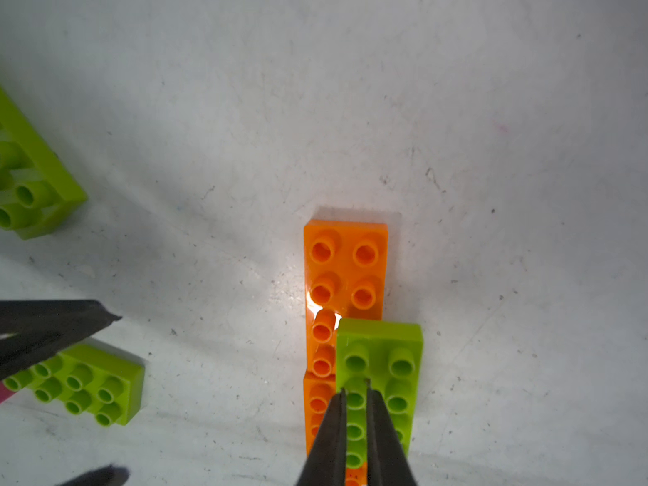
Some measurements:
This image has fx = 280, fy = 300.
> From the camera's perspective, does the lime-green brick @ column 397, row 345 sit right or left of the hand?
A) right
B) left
A)
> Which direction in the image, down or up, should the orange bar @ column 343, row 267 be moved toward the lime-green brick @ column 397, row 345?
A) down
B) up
A)
